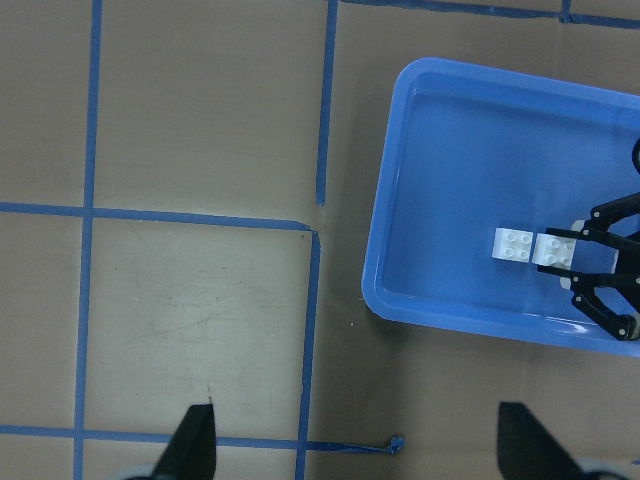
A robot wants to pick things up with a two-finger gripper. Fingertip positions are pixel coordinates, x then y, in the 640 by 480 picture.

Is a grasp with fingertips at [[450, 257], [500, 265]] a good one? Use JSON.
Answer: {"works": false, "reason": "slips"}

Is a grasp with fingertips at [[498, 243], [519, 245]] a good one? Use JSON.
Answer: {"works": false, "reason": "too_narrow"}

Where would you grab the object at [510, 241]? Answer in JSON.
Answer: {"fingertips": [[483, 241], [534, 247]]}

